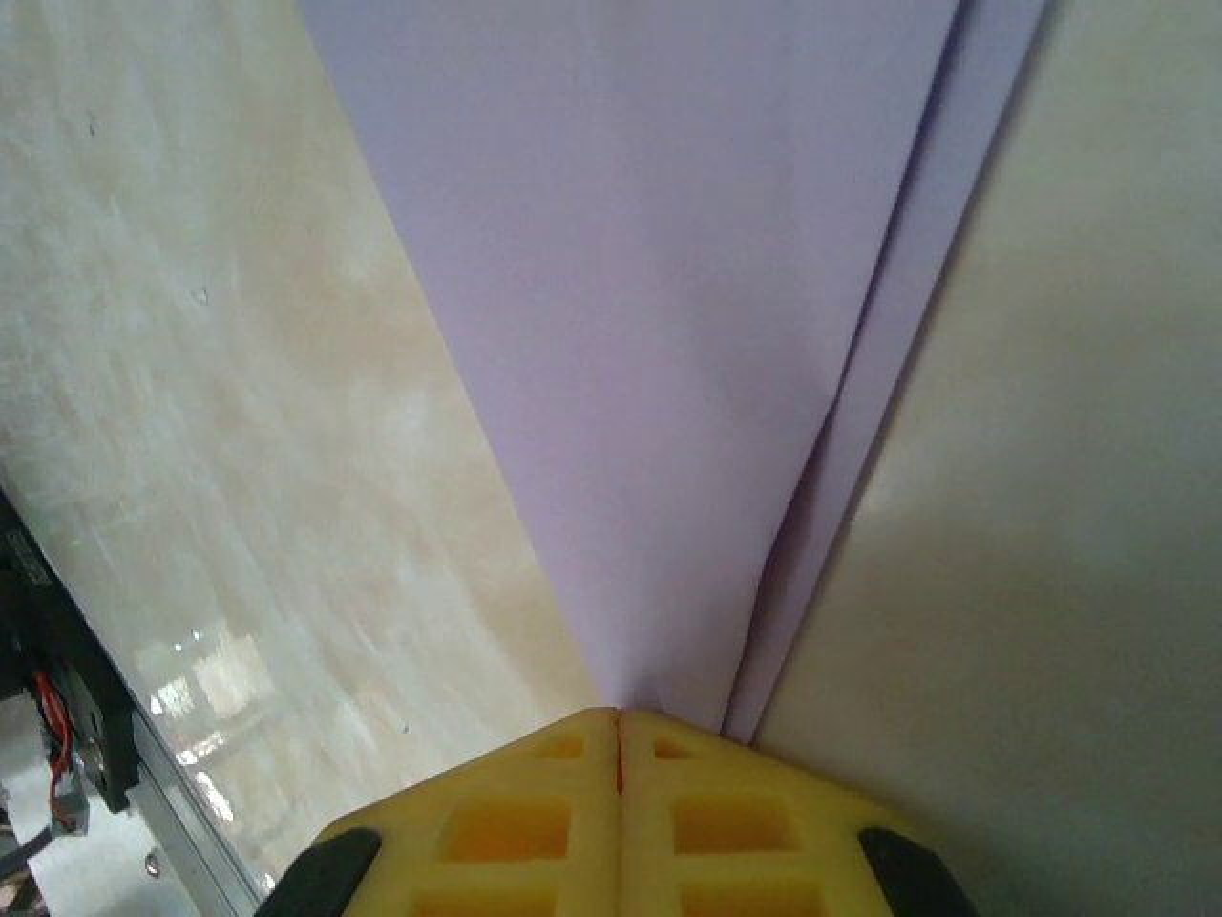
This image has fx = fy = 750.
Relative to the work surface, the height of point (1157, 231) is 0.0in.
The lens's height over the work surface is 2.4in.
